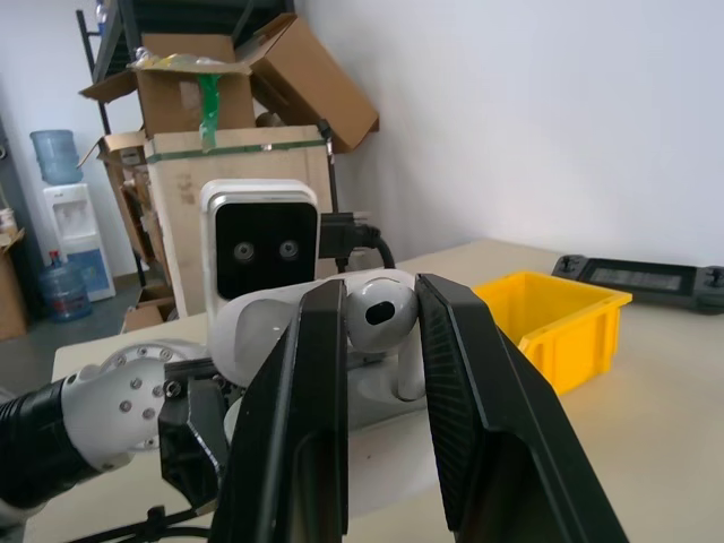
[request] Depth of the spot at pixel <589, 373> from the viewer (cm)? Format: JSON
[reply] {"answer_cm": 43.8}
[request] Depth of the earbud at <378, 308> from the viewer (cm)? Format: JSON
[reply] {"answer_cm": 9.5}
[request] Depth of the spot at pixel <158, 367> from the viewer (cm)? Format: JSON
[reply] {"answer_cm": 23.4}
[request] Depth of the spot at pixel <487, 356> from the viewer (cm)? Format: JSON
[reply] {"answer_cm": 6.7}
[request] Depth of the spot at pixel <558, 408> from the viewer (cm)? Format: JSON
[reply] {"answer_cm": 6.2}
[request] Depth of the spot at pixel <178, 157> from the viewer (cm)? Format: JSON
[reply] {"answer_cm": 104.0}
